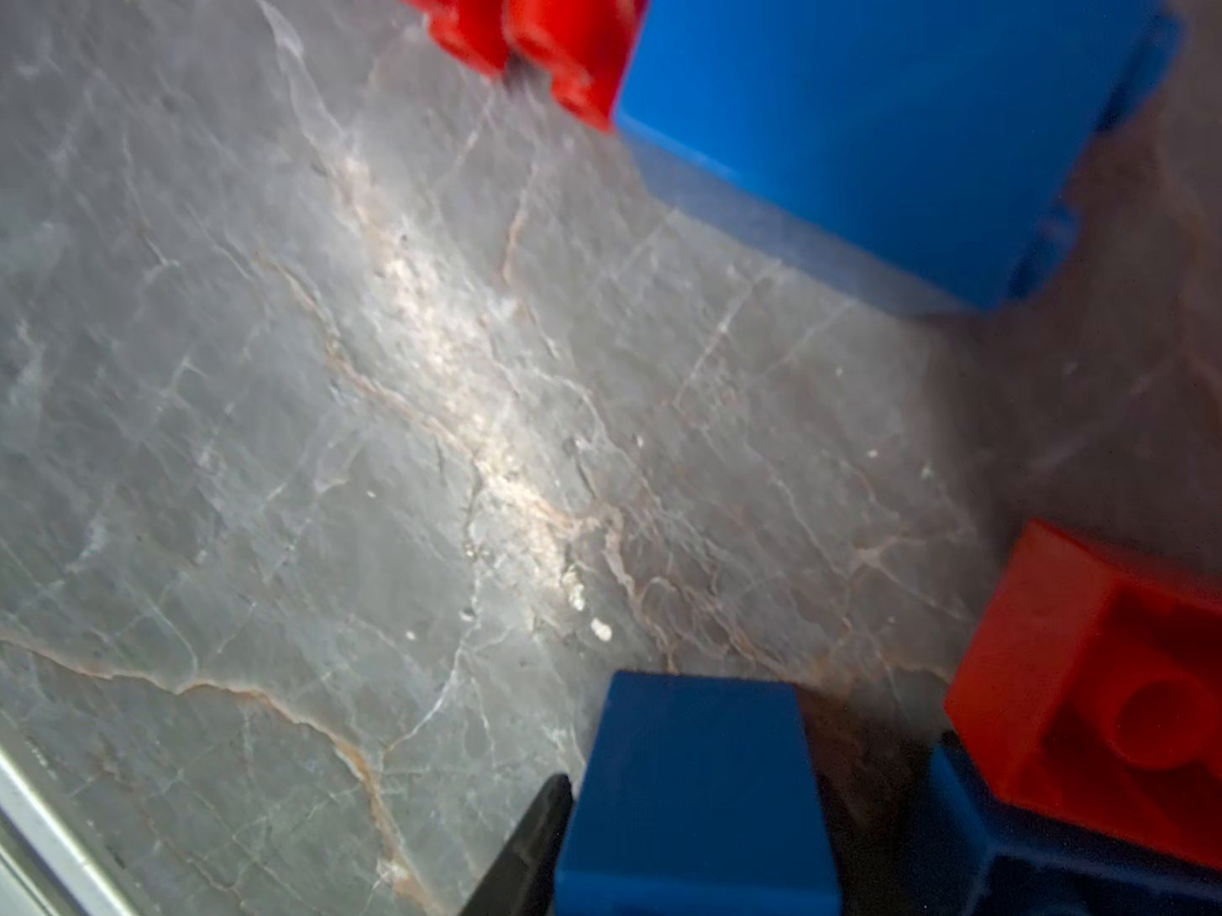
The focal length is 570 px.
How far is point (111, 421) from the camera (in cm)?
9.4
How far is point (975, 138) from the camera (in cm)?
4.9
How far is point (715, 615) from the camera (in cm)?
9.5
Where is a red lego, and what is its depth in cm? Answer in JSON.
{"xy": [1187, 698], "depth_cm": 7.1}
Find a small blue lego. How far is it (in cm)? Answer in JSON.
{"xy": [694, 829], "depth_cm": 6.9}
